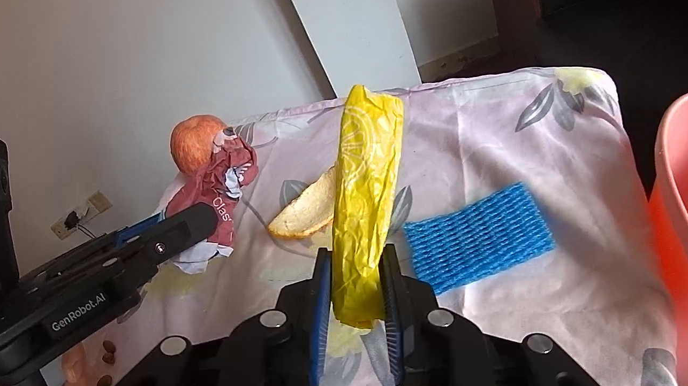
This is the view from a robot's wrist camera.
how wide would u say the yellow plastic wrapper near (372, 118) is
Answer:
0.8in
Can you tell how far the apple near (191, 143) is from the camera?
Answer:
13.5in
